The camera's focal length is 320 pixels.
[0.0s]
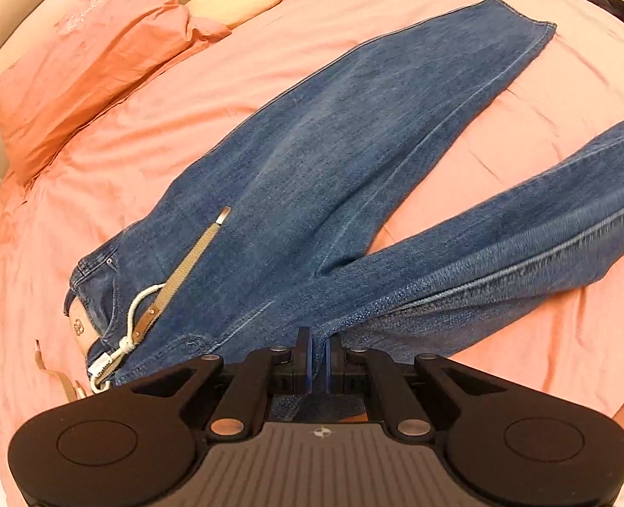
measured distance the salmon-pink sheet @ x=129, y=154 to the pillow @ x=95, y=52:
32 cm
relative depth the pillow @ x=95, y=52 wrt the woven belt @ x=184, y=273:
17 cm
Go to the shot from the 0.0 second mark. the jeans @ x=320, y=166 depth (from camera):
31 cm
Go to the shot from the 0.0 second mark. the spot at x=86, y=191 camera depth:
47 cm
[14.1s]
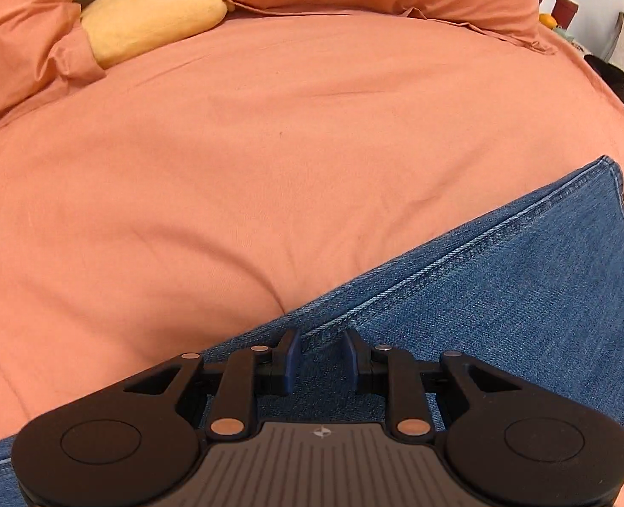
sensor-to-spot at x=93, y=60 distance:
28 cm
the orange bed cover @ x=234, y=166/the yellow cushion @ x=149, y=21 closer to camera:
the orange bed cover
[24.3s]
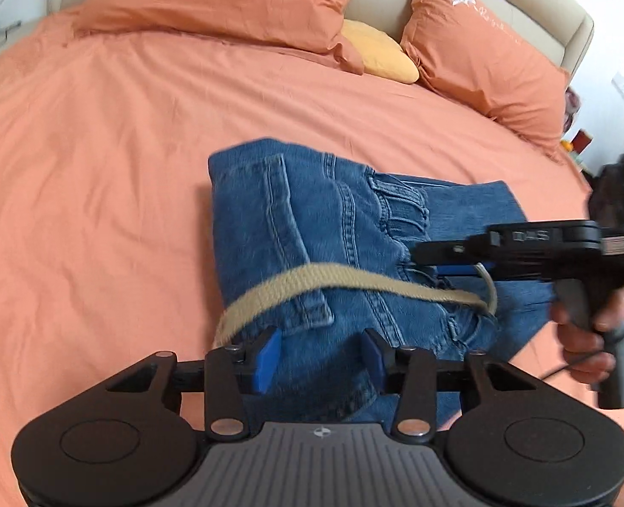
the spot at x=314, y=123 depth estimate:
42 cm
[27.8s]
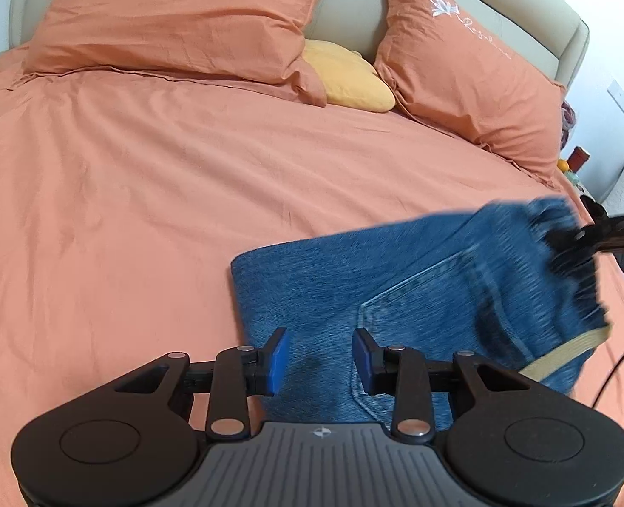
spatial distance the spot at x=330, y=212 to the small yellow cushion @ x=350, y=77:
38 cm
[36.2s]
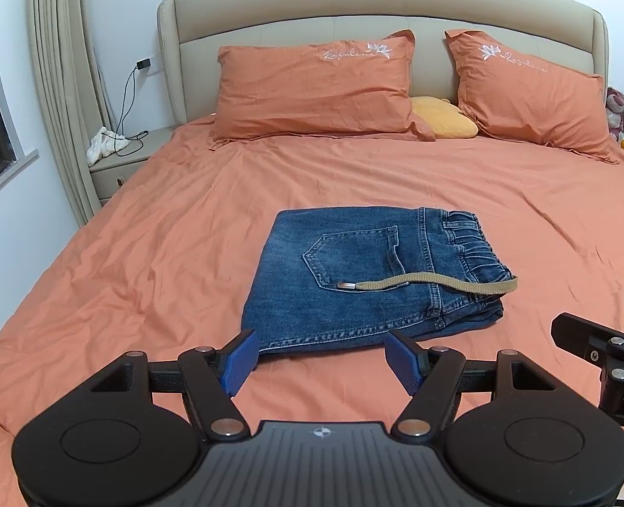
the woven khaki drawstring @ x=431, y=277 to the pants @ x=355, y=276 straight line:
10 cm
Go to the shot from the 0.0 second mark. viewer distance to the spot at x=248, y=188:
32 cm
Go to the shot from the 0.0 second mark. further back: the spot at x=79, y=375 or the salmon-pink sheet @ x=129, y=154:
the salmon-pink sheet @ x=129, y=154
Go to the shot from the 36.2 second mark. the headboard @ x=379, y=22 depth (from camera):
89 cm
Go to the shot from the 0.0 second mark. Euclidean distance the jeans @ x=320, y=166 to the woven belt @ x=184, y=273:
17 cm
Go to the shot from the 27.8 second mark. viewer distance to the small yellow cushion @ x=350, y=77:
57 cm
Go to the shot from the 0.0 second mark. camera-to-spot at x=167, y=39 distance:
52 cm
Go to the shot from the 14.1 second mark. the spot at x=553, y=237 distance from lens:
20 cm
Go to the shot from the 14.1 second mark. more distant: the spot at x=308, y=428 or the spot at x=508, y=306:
the spot at x=508, y=306
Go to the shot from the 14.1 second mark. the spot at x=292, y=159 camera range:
23 cm
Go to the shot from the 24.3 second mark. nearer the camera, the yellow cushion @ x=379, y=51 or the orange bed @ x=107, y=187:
the orange bed
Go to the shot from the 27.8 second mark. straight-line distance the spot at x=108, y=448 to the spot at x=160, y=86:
57 cm
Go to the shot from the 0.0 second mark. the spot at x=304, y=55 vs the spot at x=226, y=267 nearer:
the spot at x=226, y=267
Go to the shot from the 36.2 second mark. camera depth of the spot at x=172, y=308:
42 cm
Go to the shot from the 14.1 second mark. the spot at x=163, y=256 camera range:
19 cm
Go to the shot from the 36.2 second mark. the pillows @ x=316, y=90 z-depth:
84 cm
